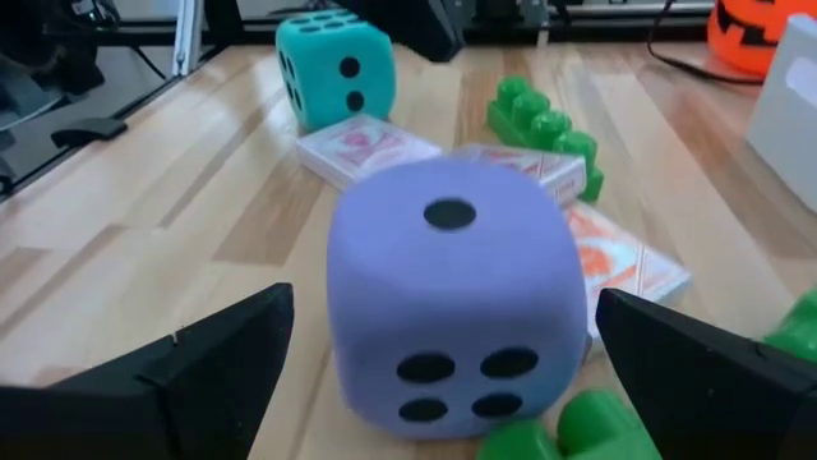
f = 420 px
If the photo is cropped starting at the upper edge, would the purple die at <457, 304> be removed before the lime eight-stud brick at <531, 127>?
no

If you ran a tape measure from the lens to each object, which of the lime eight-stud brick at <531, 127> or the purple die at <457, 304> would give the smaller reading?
the purple die

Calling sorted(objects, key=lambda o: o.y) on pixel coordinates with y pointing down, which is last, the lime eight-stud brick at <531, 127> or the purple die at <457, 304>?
the purple die

